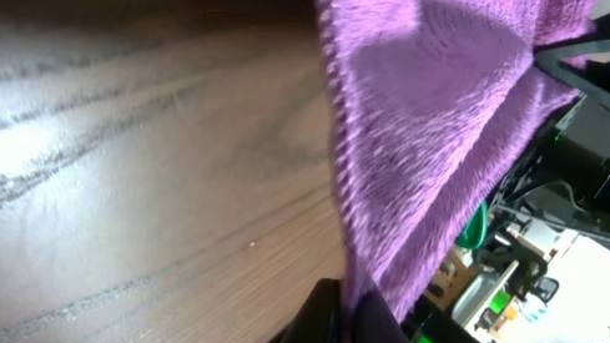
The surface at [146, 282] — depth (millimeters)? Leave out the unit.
152
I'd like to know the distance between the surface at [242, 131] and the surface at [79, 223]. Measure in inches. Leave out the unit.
2.2
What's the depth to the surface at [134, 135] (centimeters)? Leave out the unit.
11.4
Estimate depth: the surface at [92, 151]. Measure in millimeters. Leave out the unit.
108
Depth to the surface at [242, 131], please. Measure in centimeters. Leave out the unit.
14.2
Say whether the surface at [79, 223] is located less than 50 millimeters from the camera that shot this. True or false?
false
